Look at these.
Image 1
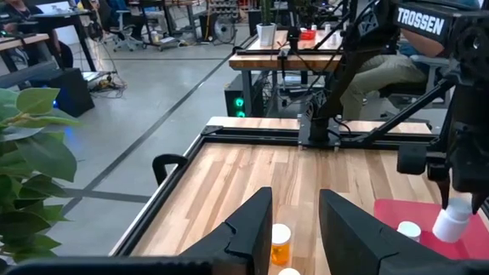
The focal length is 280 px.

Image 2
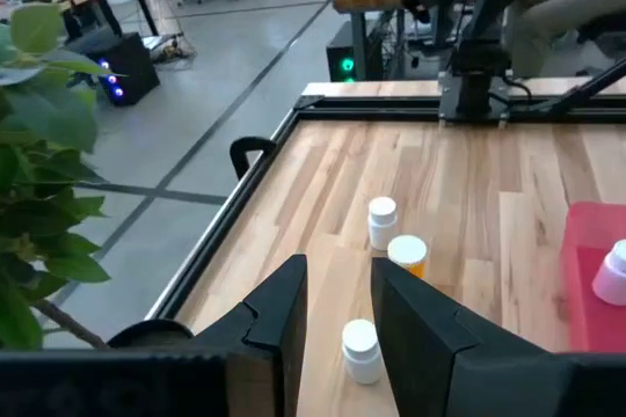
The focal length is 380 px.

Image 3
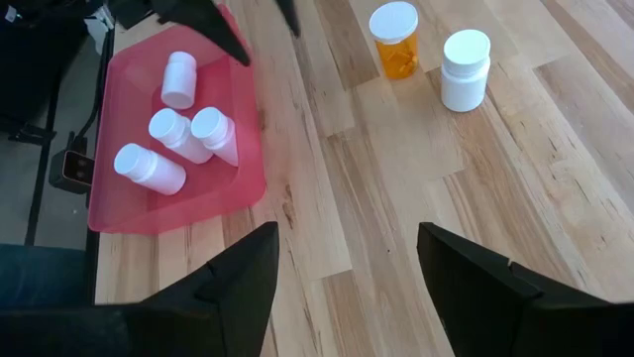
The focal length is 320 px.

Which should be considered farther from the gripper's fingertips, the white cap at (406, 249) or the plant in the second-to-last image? white cap
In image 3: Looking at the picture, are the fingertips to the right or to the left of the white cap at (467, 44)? left
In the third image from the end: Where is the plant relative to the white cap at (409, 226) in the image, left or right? left
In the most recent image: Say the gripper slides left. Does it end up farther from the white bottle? yes
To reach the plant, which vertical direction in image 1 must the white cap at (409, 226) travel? up
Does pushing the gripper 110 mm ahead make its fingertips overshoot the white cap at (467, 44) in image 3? no
